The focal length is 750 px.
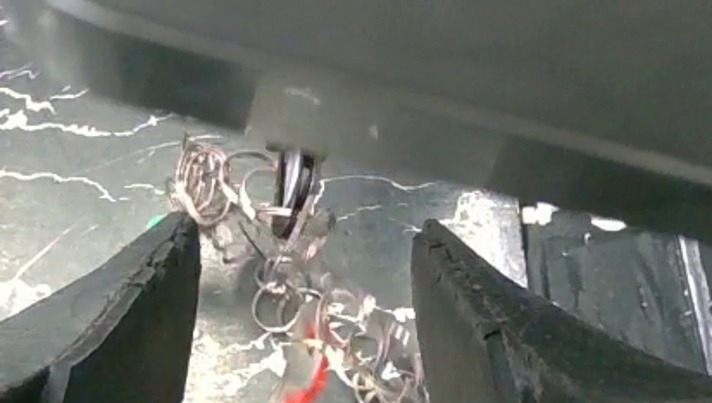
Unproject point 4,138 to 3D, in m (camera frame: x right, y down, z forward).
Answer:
(-0.173, -0.031, 0.355)

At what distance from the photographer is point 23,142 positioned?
1.163ft

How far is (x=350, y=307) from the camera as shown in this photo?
0.327 metres

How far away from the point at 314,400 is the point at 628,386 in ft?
0.843

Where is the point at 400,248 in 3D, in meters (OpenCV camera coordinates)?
(0.020, 0.021, 0.341)

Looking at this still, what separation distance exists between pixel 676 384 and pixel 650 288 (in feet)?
0.953

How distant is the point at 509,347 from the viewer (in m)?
0.084

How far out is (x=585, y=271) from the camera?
34.3cm

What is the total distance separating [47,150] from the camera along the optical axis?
13.89 inches

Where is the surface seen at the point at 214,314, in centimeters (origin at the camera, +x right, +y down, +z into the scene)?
(-6.2, 4.9, 32.6)

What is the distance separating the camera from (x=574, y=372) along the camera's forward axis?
0.074m

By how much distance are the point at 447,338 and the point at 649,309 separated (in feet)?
0.834

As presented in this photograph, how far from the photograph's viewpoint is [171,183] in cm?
34.4

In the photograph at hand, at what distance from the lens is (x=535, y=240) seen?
0.347 metres

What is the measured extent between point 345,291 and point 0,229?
161mm

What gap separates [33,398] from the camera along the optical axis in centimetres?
6.5

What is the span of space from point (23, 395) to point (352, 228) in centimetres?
28.3

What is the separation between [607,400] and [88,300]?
0.067 metres
